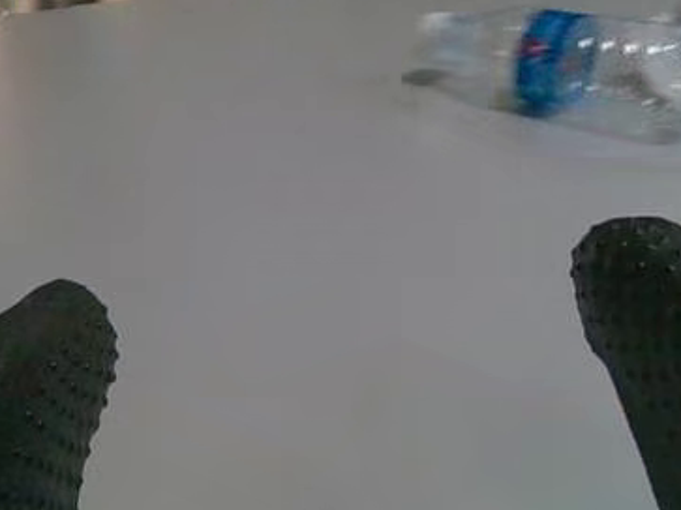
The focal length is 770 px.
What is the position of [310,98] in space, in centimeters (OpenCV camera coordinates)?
(-1.8, -9.3, 44.9)

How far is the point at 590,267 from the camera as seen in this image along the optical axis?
10.1cm

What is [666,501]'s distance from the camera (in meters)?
0.09

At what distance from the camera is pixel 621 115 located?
400mm

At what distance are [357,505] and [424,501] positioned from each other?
0.68 inches

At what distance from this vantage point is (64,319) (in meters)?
0.09

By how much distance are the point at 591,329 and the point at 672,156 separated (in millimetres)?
291

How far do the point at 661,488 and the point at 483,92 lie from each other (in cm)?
37.7

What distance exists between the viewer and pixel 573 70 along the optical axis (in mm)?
394

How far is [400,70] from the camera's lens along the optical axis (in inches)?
18.90

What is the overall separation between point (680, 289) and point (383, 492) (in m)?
0.13

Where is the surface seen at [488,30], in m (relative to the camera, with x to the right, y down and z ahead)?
(0.081, -0.124, 0.421)

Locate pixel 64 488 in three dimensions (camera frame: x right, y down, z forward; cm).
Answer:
(-3.0, 2.5, 8.1)

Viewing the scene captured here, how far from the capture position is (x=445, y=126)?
1.325 feet

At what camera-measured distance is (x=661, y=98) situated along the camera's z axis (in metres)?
0.39

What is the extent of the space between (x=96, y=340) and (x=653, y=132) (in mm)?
352

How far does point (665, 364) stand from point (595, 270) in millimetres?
17

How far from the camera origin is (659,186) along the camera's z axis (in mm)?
338
